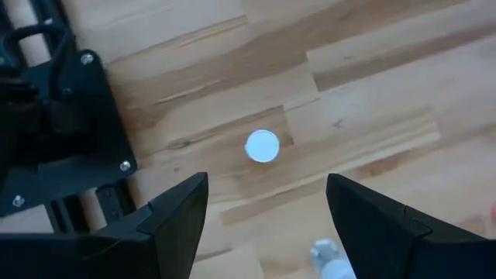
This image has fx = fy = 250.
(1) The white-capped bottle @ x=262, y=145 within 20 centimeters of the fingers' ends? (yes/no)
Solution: Yes.
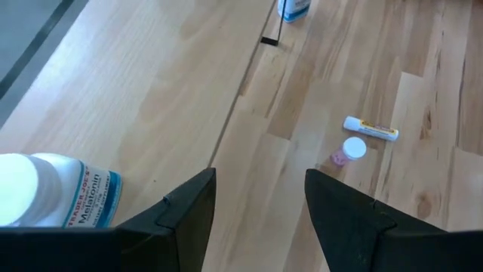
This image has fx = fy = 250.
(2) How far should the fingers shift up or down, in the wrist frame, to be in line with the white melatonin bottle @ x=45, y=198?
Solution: 2 centimeters down.
